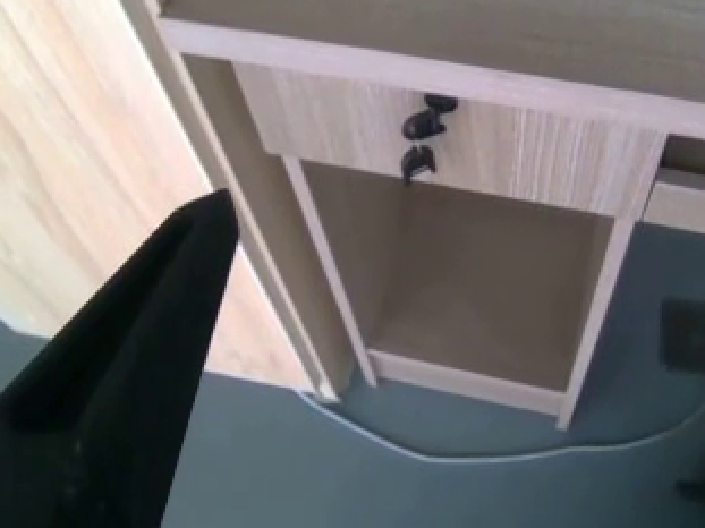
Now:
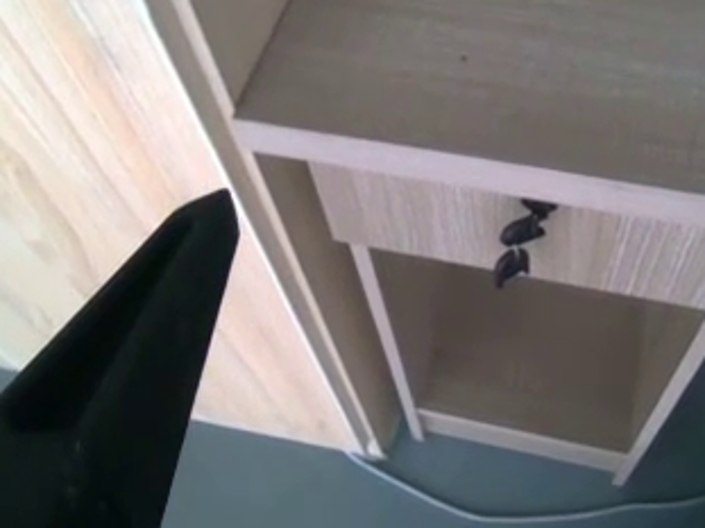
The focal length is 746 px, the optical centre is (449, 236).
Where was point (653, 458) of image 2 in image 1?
[591, 398]
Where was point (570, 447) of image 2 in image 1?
[513, 387]
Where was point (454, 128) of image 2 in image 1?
[358, 25]
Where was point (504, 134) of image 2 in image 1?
[403, 31]
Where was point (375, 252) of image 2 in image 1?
[305, 165]
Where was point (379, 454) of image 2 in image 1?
[333, 396]
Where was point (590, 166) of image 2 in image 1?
[477, 58]
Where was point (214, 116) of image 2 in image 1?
[140, 12]
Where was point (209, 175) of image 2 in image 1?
[141, 77]
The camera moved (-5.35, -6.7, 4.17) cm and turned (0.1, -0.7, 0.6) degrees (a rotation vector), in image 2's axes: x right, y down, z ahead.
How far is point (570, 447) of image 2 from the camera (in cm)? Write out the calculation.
Same point in image 1: (513, 387)
Lens distortion: small
Without the rotation = (513, 387) rotated by (-0.1, 0.7, -0.6) degrees = (524, 388)
Disparity in y = 388 - 447 = -59 px
Pixels from centre = 388 - 236 = 152 px
Depth = (focal length × move down - pixels from centre × move ahead) / disparity = (746 × (-6.7) - 152 × 4.17) / (-59) = (-4998.2 - 633.84) / (-59) = -5632.04 / (-59) = 95.5 cm
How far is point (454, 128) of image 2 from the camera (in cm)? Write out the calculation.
Same point in image 1: (358, 25)
Lens distortion: small
Without the rotation = (358, 25) rotated by (-0.1, 0.7, -0.6) degrees = (365, 28)
Disparity in y = 28 - 128 = -100 px
Pixels from centre = 28 - 236 = -208 px
Depth = (focal length × move down - pixels from centre × move ahead) / disparity = (746 × (-6.7) - (-208) × 4.17) / (-100) = (-4998.2 - (-867.36)) / (-100) = -4130.84 / (-100) = 41.3 cm
